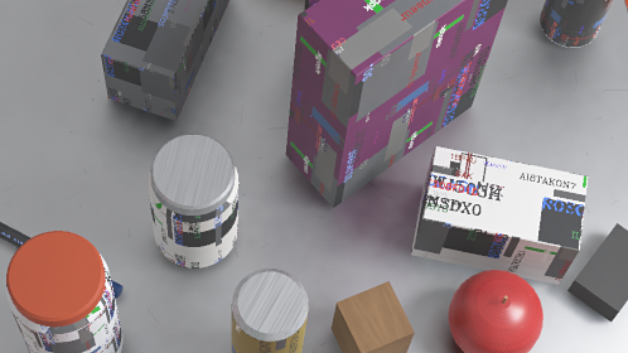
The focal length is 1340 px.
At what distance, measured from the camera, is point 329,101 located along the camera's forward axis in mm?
971

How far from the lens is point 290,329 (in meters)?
0.917

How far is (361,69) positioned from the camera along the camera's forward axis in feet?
2.979

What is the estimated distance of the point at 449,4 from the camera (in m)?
0.935

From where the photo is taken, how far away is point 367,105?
3.169ft

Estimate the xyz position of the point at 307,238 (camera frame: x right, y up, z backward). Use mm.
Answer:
(-6, -51, -1090)

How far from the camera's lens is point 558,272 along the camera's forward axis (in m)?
1.064

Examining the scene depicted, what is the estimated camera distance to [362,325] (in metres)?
0.998

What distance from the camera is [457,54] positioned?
101.7 centimetres

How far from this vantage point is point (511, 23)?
119.1 centimetres

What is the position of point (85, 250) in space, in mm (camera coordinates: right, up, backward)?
(-156, -50, -916)

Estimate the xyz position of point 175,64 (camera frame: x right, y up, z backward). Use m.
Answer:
(-0.110, 0.089, -1.068)
